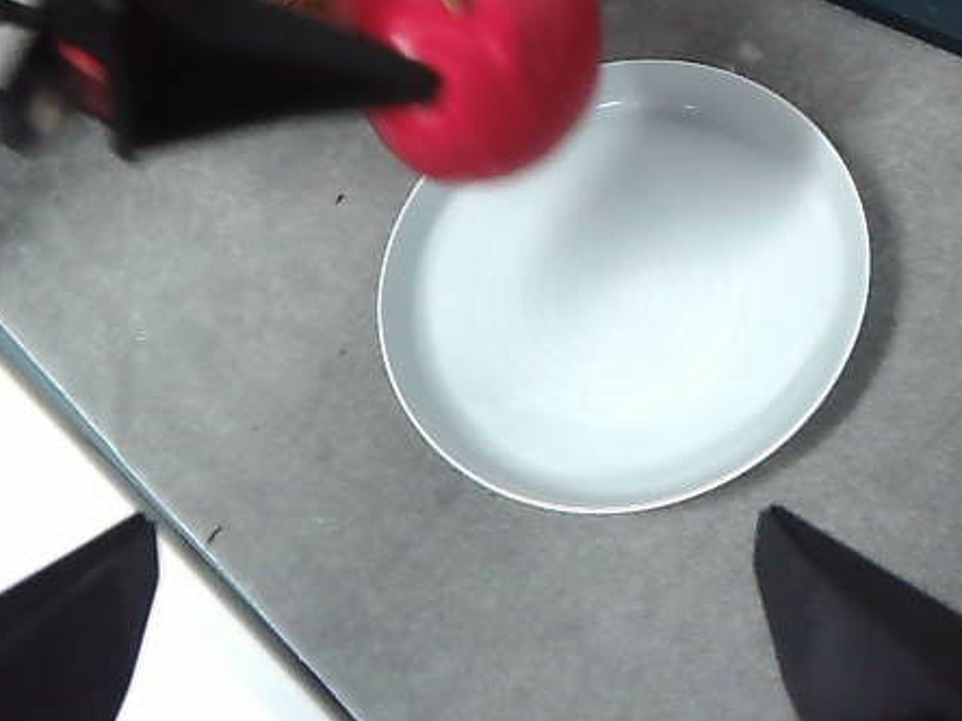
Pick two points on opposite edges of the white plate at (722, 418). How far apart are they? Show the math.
Actual size ≈ 18.5 cm
Opposite edges: (419, 431), (844, 162)
Apparent size = √((844 - 419)² + (431 - 162)²) = 503 px
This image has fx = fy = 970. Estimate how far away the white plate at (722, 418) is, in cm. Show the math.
Depth = focal length × actual size / apparent size = 970 × 18.5 / 503 = 35.7 cm
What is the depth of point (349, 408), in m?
0.407
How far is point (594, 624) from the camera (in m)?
0.338
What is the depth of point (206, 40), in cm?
22.8
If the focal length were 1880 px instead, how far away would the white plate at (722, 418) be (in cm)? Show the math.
Depth = focal length × actual size / apparent size = 1880 × 18.5 / 503 = 69.1 cm
